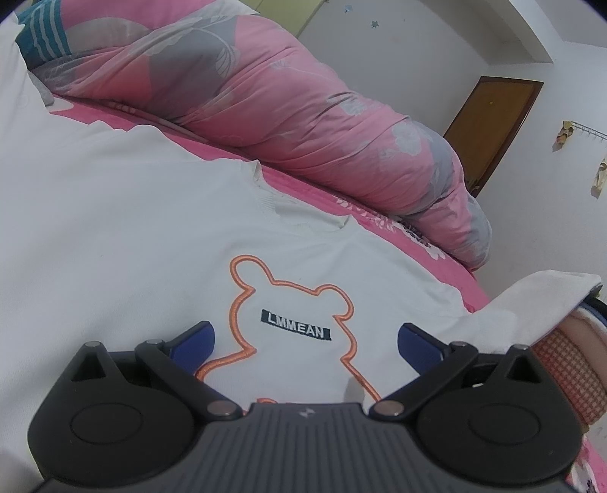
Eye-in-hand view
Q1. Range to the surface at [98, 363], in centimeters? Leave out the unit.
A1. 7.4

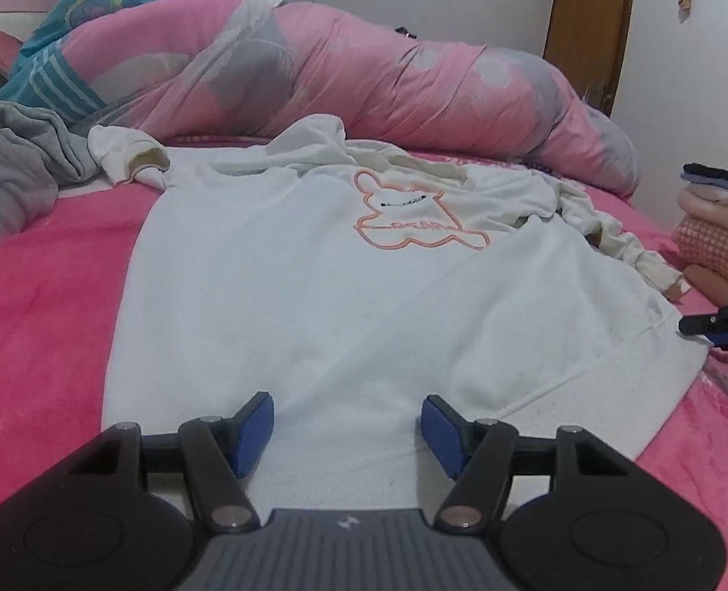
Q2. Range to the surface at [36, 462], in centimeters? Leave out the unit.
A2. 10.0

